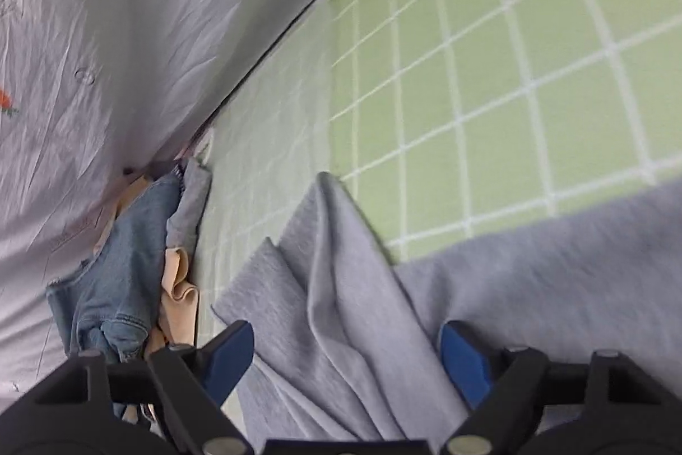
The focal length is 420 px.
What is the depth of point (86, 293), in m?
0.627
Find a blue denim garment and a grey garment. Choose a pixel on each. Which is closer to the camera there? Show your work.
Blue denim garment: at (103, 307), depth ≈ 53.7 cm
Grey garment: at (184, 221), depth ≈ 48.4 cm
Depths: 48.4 < 53.7
Closer to the camera: grey garment
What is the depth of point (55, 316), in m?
0.635
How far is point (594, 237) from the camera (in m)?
0.119
